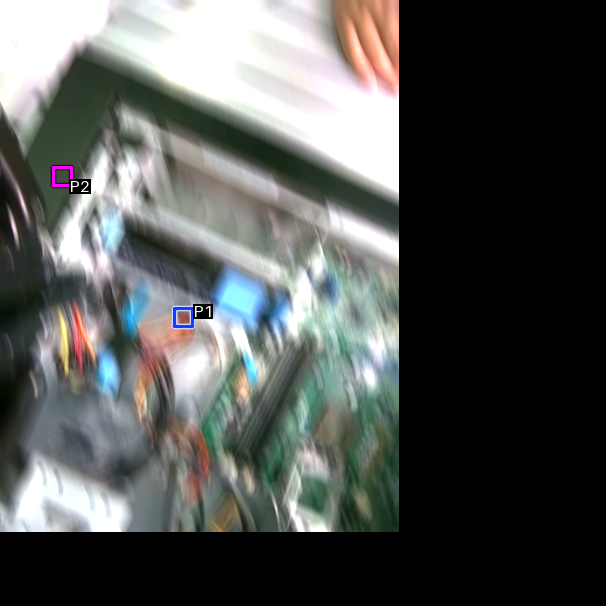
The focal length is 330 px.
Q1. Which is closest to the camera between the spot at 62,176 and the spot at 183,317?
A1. Should be the spot at 62,176.

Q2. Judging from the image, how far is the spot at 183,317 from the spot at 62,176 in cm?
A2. Around 18.5 centimeters.

